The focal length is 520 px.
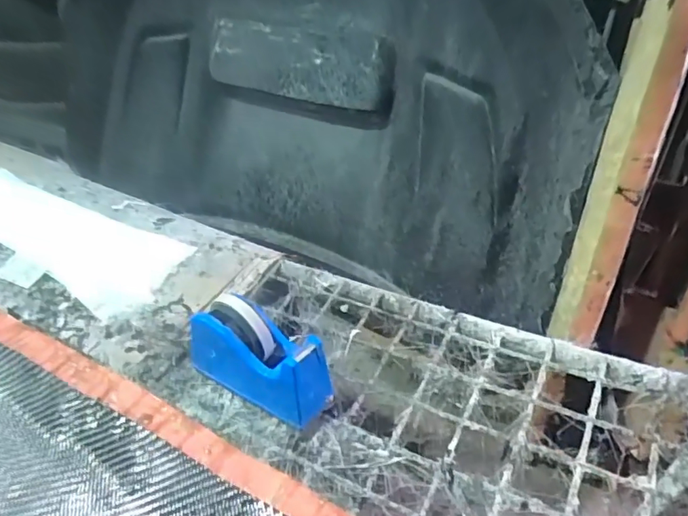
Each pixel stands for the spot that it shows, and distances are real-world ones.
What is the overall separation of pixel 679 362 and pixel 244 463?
109.8 cm

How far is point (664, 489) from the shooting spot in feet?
1.442

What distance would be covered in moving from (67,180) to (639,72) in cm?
106.8

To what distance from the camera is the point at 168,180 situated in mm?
1819

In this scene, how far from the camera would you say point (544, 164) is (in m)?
1.168

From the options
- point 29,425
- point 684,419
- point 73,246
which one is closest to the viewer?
point 29,425

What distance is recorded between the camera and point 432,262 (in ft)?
4.505

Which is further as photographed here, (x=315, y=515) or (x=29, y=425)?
(x=29, y=425)

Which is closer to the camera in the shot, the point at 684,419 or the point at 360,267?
the point at 684,419

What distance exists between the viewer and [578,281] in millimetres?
1097

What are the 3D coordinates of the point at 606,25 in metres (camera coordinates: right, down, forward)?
(0.560, -0.497, 1.116)

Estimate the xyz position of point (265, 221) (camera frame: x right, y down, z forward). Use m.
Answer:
(-0.237, -0.110, 1.583)

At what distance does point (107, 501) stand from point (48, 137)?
1.815m

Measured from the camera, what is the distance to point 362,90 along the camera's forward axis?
1.268 metres

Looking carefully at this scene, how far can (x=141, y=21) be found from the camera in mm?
1440

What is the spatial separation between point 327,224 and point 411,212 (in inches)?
8.63

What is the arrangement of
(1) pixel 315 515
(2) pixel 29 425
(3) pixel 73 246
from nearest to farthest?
(1) pixel 315 515
(2) pixel 29 425
(3) pixel 73 246

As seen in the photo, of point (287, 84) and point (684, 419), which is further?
point (287, 84)

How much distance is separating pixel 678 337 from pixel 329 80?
3.158 ft

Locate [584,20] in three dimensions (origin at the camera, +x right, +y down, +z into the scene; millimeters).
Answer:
(464, -459, 1011)

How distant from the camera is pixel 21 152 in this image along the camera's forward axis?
104.1 centimetres

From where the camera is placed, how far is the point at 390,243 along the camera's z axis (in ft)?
4.519

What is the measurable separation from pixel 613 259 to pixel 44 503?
0.957 metres
